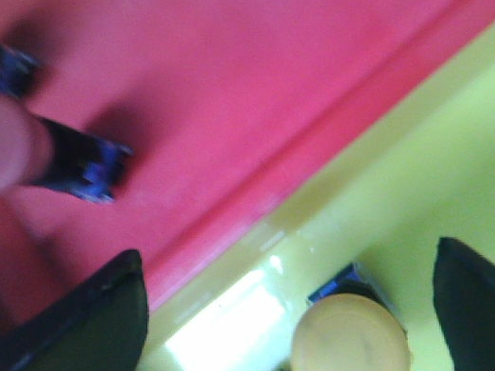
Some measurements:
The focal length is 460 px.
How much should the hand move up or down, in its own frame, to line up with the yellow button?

down 41mm

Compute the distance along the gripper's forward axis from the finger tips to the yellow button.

23mm

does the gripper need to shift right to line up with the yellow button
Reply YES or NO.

YES

